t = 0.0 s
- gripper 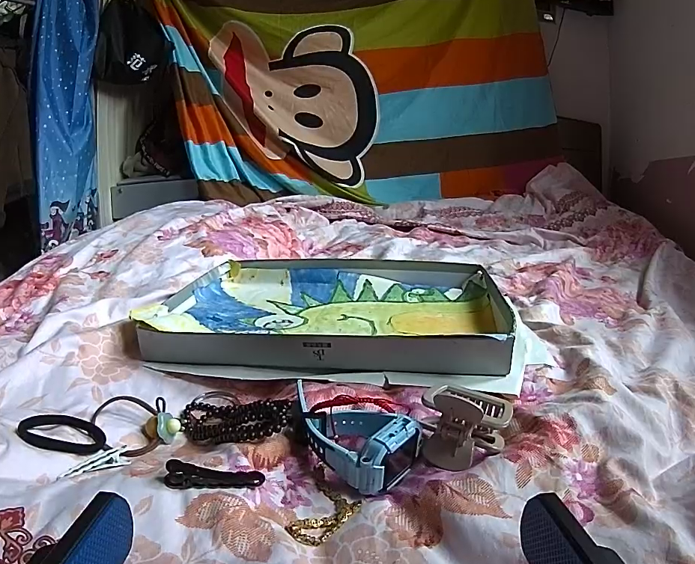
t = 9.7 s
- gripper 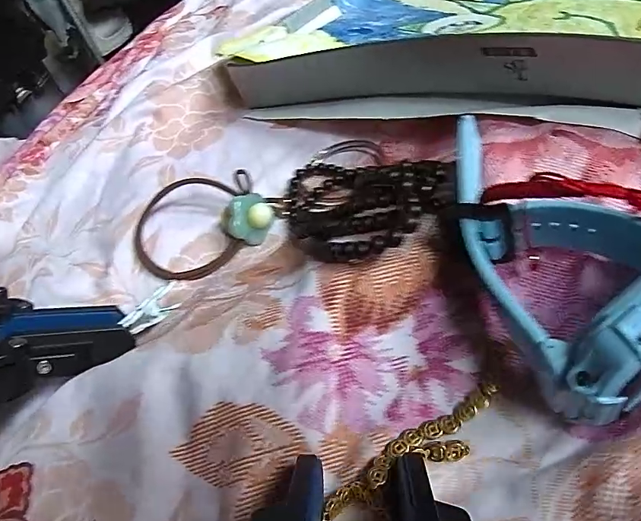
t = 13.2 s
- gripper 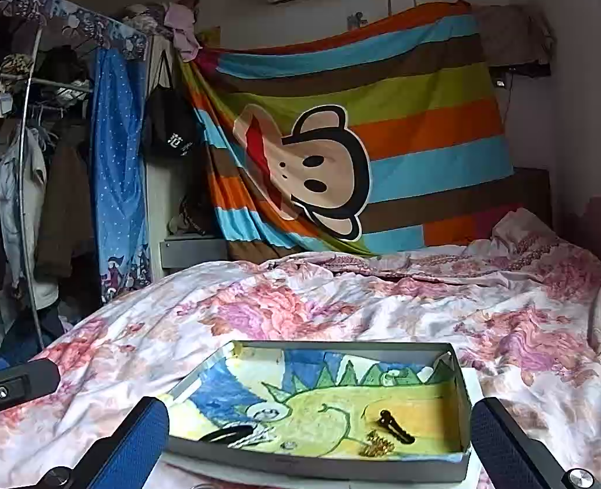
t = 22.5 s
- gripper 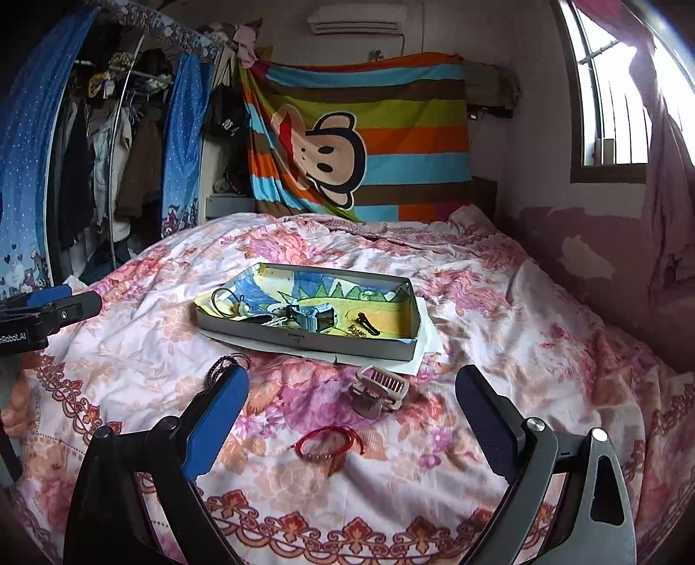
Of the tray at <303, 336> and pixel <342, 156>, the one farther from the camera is pixel <342, 156>.
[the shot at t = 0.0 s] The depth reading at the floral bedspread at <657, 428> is two hundred seventy-eight millimetres.
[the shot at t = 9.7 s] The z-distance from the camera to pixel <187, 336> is one hundred forty-seven millimetres.
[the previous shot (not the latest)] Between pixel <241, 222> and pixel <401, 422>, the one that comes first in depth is pixel <401, 422>.
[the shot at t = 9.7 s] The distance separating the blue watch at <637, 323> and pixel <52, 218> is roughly three hundred thirteen millimetres.
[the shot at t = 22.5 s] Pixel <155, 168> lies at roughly nine hundred thirty-seven millimetres from the camera.
